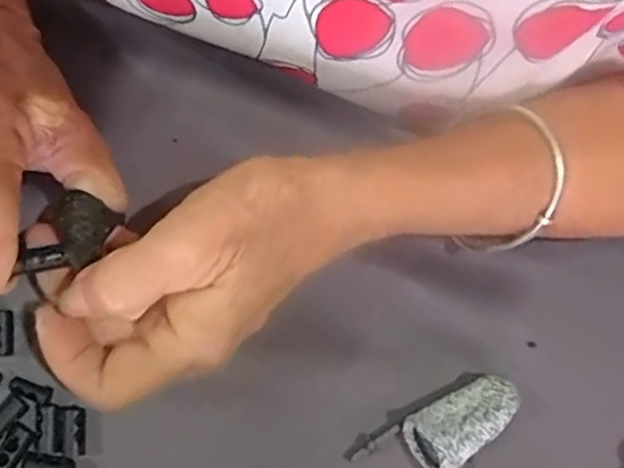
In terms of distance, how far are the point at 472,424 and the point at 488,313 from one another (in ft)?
0.162

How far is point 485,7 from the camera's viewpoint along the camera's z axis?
0.749 feet

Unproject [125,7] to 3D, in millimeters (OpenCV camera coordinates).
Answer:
(-80, -95, 272)

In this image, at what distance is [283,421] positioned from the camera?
26.8cm

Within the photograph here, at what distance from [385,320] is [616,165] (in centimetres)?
10.2

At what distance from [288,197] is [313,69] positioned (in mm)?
73

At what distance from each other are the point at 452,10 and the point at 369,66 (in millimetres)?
41

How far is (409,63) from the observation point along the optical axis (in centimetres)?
25.7

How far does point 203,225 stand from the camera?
0.683ft

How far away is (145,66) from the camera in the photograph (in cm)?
29.4

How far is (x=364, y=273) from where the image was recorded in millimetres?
276

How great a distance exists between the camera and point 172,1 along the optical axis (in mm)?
261

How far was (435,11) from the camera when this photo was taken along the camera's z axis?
233 mm

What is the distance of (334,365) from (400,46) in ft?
0.414

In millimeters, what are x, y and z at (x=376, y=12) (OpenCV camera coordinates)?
(21, -77, 240)

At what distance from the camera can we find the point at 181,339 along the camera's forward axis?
0.213 m

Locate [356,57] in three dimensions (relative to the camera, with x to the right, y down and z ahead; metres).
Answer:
(0.015, -0.067, 0.260)
